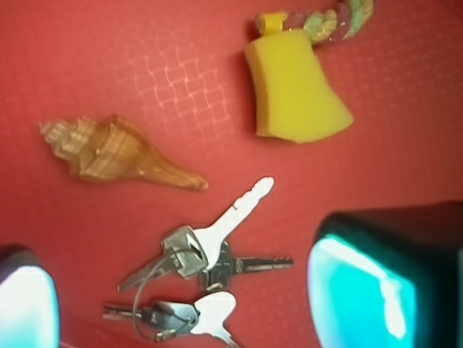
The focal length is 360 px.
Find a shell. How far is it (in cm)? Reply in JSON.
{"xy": [110, 149], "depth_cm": 15.3}
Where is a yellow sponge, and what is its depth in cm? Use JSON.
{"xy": [301, 110], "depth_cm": 16.6}
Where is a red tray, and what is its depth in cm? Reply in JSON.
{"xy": [3, 26], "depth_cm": 16.7}
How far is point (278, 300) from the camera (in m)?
0.201
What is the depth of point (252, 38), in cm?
19.0
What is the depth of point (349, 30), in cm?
18.6
